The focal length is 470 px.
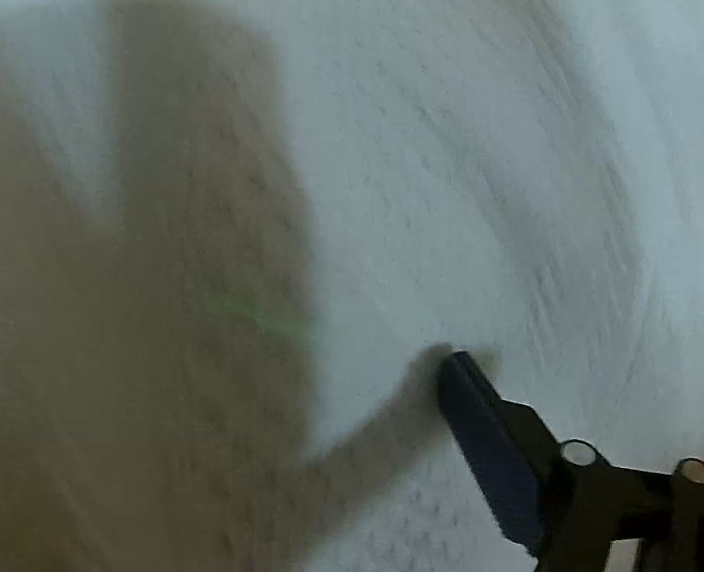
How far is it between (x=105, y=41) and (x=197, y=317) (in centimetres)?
6.5

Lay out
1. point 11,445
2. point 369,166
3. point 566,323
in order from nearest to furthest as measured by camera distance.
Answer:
point 11,445
point 369,166
point 566,323

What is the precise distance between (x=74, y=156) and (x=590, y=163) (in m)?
0.174

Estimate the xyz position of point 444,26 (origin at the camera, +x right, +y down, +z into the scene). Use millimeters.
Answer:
(30, -76, 123)

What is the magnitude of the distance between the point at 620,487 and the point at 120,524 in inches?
4.32

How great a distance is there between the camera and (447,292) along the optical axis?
0.419 feet

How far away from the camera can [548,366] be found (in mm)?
154

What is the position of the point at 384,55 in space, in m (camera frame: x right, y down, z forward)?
(0.010, -0.060, 0.113)

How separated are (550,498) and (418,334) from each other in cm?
5.8

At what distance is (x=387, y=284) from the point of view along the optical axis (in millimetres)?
117

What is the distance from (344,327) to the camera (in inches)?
4.48

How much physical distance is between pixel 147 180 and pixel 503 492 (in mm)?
102

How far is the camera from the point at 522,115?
139 millimetres

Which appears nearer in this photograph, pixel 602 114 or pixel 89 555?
pixel 89 555

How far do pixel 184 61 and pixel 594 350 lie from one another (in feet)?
0.563

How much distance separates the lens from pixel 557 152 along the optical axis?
0.152m

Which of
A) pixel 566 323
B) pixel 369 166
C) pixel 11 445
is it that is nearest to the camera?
pixel 11 445

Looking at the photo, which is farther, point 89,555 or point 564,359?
point 564,359

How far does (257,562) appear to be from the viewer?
110 millimetres

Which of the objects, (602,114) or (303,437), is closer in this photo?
(303,437)

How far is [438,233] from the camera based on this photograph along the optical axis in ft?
0.405

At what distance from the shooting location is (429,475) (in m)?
0.132

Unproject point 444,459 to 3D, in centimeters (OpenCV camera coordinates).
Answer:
(2.9, 5.3, 13.4)
